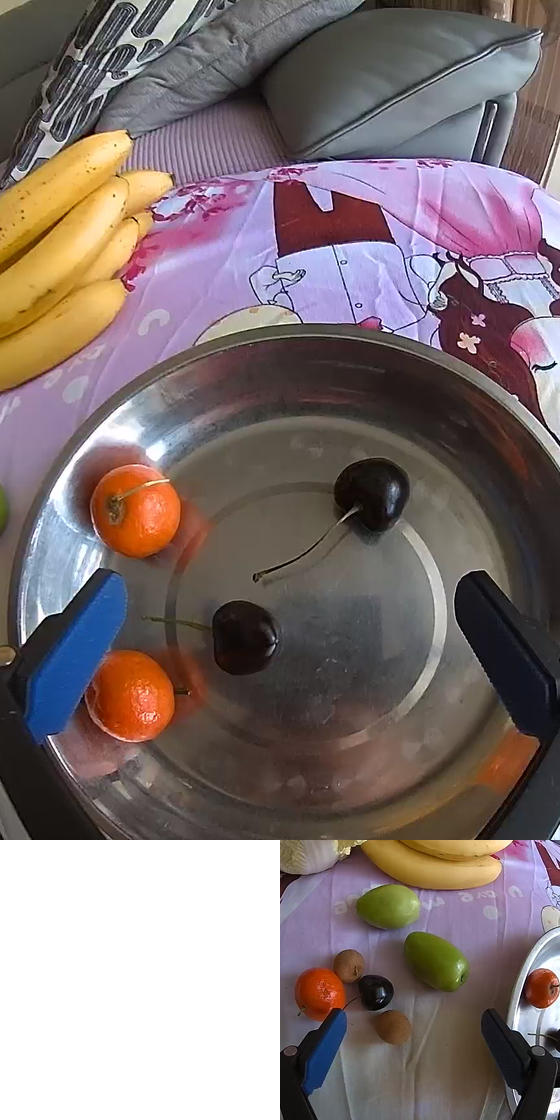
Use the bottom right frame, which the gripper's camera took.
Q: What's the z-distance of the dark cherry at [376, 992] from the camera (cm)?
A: 14.0
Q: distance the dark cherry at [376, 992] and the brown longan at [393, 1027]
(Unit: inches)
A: 1.1
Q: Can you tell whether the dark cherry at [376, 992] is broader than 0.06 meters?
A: No
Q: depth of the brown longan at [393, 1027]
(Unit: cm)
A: 13.2
